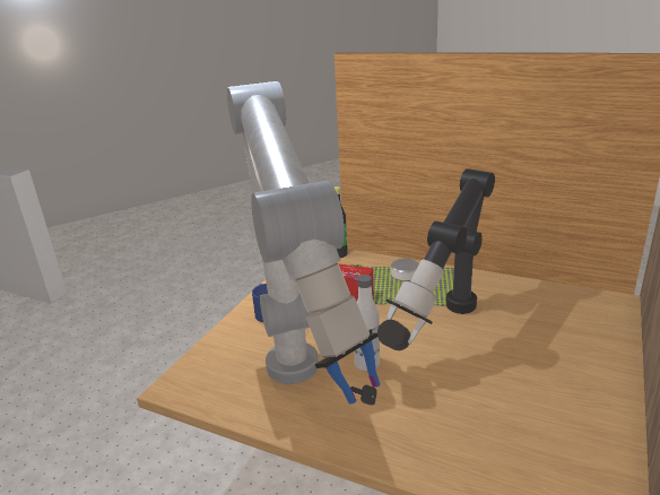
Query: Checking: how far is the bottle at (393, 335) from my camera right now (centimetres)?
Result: The z-distance from the camera to the bottle at (393, 335) is 116.8 centimetres.
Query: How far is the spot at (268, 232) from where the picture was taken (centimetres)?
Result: The z-distance from the camera to the spot at (268, 232) is 68.8 centimetres.
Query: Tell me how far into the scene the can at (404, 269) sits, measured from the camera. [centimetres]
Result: From the viewpoint of this photo, the can at (404, 269) is 163.9 centimetres away.
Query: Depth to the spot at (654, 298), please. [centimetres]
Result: Seen from the camera, the spot at (654, 298) lies at a depth of 124.9 centimetres.
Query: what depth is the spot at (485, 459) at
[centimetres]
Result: The picture puts the spot at (485, 459) at a depth of 105.3 centimetres.
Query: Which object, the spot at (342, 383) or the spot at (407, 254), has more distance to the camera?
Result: Comparing the spot at (407, 254) and the spot at (342, 383), the more distant object is the spot at (407, 254).
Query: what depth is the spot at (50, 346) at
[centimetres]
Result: Judging by eye, the spot at (50, 346) is 257.4 centimetres from the camera.
